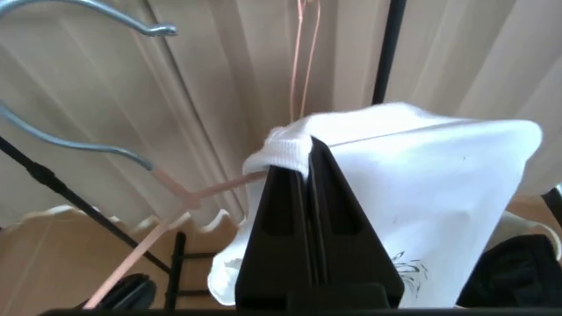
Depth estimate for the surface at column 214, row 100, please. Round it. 33 in
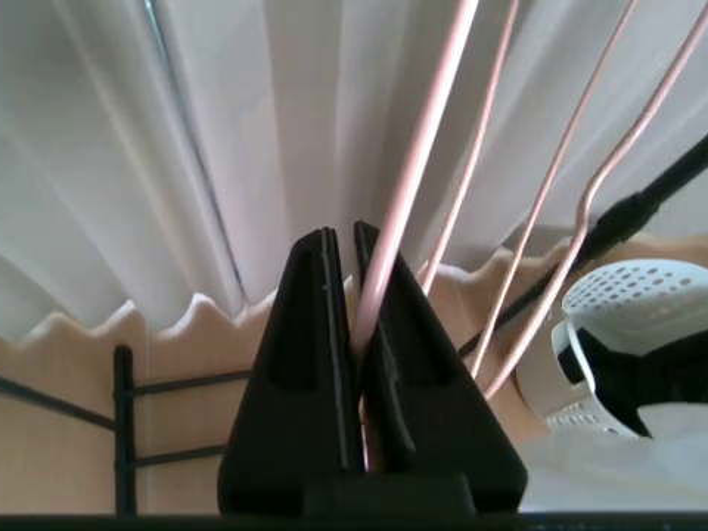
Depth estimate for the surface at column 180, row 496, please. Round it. 41 in
